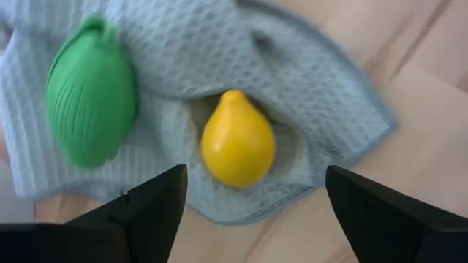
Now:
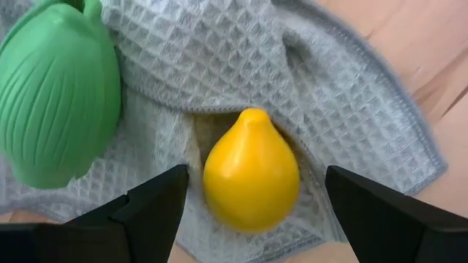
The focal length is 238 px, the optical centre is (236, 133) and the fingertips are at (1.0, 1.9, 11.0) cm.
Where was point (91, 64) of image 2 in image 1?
[112, 75]
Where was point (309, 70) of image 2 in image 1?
[277, 56]
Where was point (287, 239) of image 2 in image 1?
[278, 196]
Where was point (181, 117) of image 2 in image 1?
[180, 104]
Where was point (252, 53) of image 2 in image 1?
[229, 49]
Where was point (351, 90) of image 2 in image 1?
[312, 68]
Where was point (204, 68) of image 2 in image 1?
[194, 65]
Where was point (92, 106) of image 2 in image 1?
[115, 107]
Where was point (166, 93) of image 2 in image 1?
[167, 87]
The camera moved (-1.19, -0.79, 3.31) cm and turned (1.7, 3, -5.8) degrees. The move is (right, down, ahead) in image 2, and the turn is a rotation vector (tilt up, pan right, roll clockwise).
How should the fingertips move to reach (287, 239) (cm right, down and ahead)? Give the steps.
Same point in image 1: (278, 196)
Lens distortion: small
Without the rotation = (278, 196) rotated by (-1.7, -3, 5.8) degrees = (259, 206)
Parallax in y = 206 - 239 = -33 px
Pixels from centre = 206 - 133 = 73 px
Depth = (focal length * move down - pixels from centre * move ahead) / parallax = (238 * (-0.79) - 73 * 3.31) / (-33) = (-188.02 - 241.63) / (-33) = -429.65 / (-33) = 13.0 cm
Right of the camera = (x - centre x) * depth / focal length = (287 - 236) * 13.0 / 238 = 2.8 cm
Down from the camera = (y - centre y) * depth / focal length = (239 - 133) * 13.0 / 238 = 5.8 cm
From the fingertips = (right, down, depth) - fingertips = (2.8, 5.8, 13.0) - (1.0, 1.9, 11.0) = (1.8, 3.9, 2.0) cm
Between the fingers? no
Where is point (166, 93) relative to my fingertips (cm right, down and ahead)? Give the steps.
Same point in image 1: (167, 87)
Lens distortion: small
Without the rotation = (167, 87) rotated by (-1.7, -3, 5.8) degrees = (158, 86)
Parallax in x = 158 - 166 = -8 px, too small to triangulate
Depth ~ 10.5 cm
Right of the camera = (x - centre x) * depth / focal length = (166 - 236) * 10.5 / 238 = -3.1 cm
Down from the camera = (y - centre y) * depth / focal length = (93 - 133) * 10.5 / 238 = -1.8 cm
From the fingertips = (right, down, depth) - fingertips = (-3.1, -1.8, 10.5) - (1.0, 1.9, 11.0) = (-4.1, -3.7, -0.5) cm
Between the fingers? no
